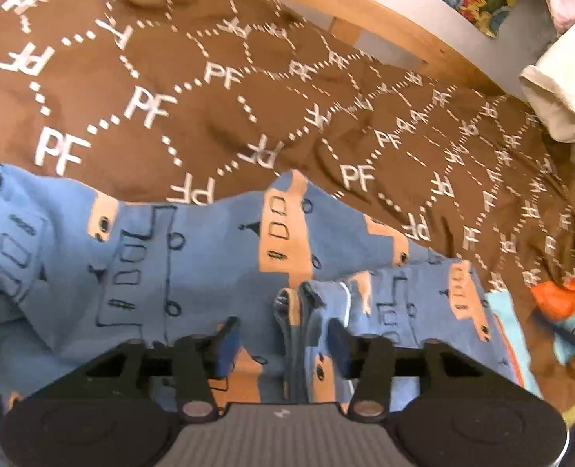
Compare the depth of the brown bedspread located at (210, 119) and the blue pants located at (186, 264); which is closer to the camera? The blue pants.
Tell me the distance from the viewpoint to the point at (384, 202). Its depth is about 259 mm.
Find the distance between the point at (68, 117) and the camera. Looks like 128 mm.
